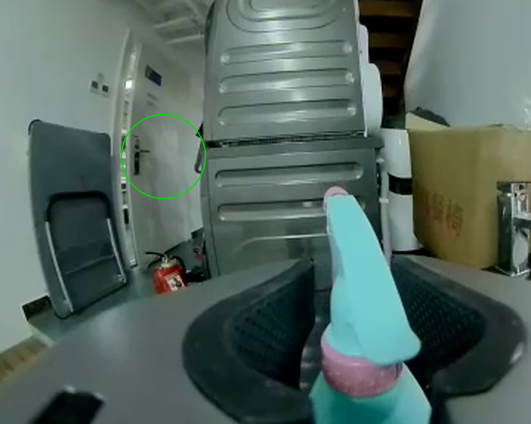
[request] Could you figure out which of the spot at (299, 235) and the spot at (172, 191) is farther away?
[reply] the spot at (172, 191)
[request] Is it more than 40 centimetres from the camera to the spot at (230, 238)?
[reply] yes
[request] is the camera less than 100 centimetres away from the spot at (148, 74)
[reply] no
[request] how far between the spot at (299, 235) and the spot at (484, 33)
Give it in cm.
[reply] 140.2 centimetres
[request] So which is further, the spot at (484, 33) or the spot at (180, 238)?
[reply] the spot at (180, 238)
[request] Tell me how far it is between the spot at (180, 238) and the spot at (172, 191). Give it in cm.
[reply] 54.2 centimetres
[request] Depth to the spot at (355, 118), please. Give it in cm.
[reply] 54.1 centimetres
